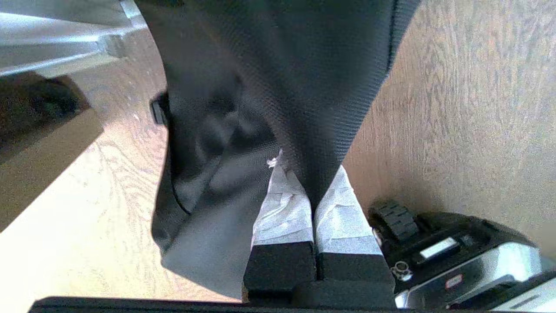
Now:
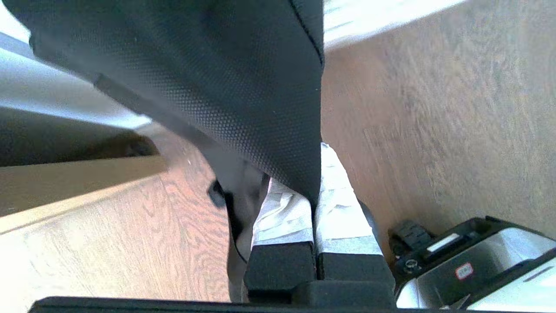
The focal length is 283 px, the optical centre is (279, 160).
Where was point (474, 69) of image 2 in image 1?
[514, 30]
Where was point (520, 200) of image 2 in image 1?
[495, 179]
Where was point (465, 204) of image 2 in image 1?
[448, 181]
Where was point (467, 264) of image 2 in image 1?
[458, 276]
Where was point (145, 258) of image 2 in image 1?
[81, 234]
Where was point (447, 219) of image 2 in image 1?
[427, 195]
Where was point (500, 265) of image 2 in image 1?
[488, 277]
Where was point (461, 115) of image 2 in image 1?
[479, 87]
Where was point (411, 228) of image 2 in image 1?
[399, 214]
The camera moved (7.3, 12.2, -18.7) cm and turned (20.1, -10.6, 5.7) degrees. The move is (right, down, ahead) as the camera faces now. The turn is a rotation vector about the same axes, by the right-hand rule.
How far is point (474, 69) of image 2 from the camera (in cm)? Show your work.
In image 1: (514, 30)
Lens distortion: small
With the camera's turn undone = (514, 30) rotated by (-20.1, 10.6, -5.7) degrees = (571, 99)
Disparity in x = 571 - 474 = 97 px
Pixels from centre = 571 - 279 = 292 px
Depth = (focal length * move right - pixels from centre * move ahead) / disparity = (283 * 7.3 - 292 * (-18.7)) / 97 = (2065.9 - (-5460.4)) / 97 = 7526.3 / 97 = 77.6 cm
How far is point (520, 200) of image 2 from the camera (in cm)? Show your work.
In image 1: (495, 179)
Lens distortion: small
With the camera's turn undone = (495, 179) rotated by (-20.1, 10.6, -5.7) degrees = (625, 268)
Disparity in x = 625 - 520 = 105 px
Pixels from centre = 625 - 279 = 346 px
Depth = (focal length * move right - pixels from centre * move ahead) / disparity = (283 * 7.3 - 346 * (-18.7)) / 105 = (2065.9 - (-6470.2)) / 105 = 8536.1 / 105 = 81.3 cm
